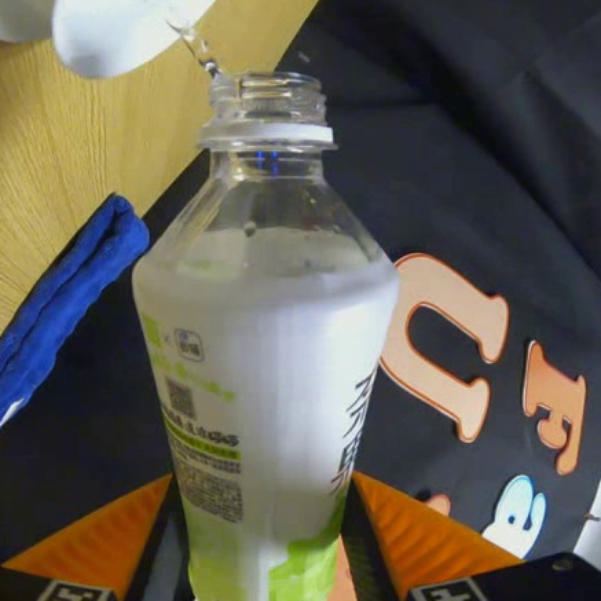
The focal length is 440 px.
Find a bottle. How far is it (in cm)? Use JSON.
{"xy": [266, 367], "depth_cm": 8.2}
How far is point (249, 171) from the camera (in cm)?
9.1
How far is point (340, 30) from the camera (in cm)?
69.5
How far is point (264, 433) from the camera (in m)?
0.088
